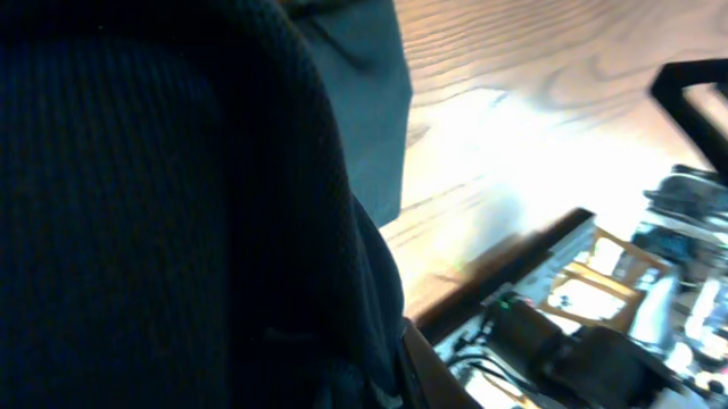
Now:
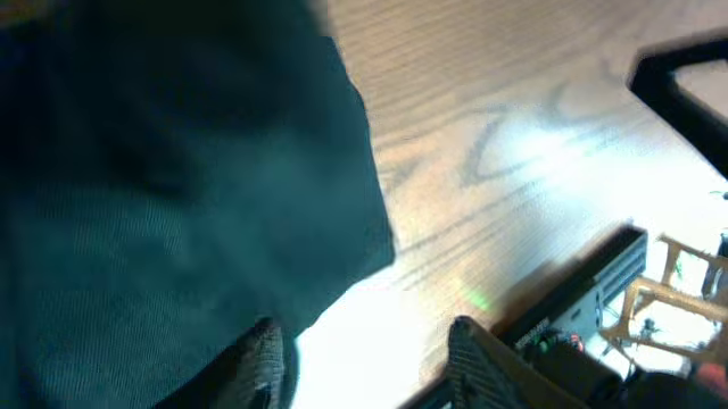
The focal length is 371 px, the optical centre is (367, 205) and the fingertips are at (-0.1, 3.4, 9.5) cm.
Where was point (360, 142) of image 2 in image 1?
[404, 105]
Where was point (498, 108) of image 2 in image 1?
[503, 85]
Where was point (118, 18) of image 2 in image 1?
out of view
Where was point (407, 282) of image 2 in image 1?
[401, 239]
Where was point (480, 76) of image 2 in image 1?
[495, 54]
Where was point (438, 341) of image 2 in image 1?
[417, 295]
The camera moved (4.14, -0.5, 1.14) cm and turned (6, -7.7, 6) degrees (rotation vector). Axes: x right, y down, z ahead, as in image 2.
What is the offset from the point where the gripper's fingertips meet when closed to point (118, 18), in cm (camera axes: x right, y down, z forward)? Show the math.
Match in image 1: out of view, so can't triangulate
Depth ~ 14.8 cm
Right of the camera ~ -10.1 cm
Down from the camera ~ -7.6 cm
From the fingertips = (right, down, depth) - fingertips = (-10.1, -7.6, 14.8) - (-0.1, 3.4, 9.5) = (-10.0, -11.0, 5.3) cm
Between the fingers? no
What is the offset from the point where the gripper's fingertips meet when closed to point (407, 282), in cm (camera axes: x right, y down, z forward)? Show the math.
Match in image 1: (401, 239)
Lens distortion: small
Without the rotation = (401, 239) rotated by (-6, 7.7, -6) degrees = (459, 273)
Disparity in x = 459 - 407 = 52 px
Pixels from centre = 459 - 367 = 92 px
Depth = (focal length * move right - pixels from centre * move ahead) / disparity = (371 * 4.14 - 92 * 1.14) / 52 = (1535.94 - 104.88) / 52 = 1431.06 / 52 = 27.5 cm
Right of the camera = (x - centre x) * depth / focal length = (407 - 367) * 27.5 / 371 = 3.0 cm
Down from the camera = (y - centre y) * depth / focal length = (282 - 205) * 27.5 / 371 = 5.7 cm
From the fingertips = (right, down, depth) - fingertips = (3.0, 5.7, 27.5) - (-0.1, 3.4, 9.5) = (3.1, 2.3, 18.0) cm
Between the fingers? no
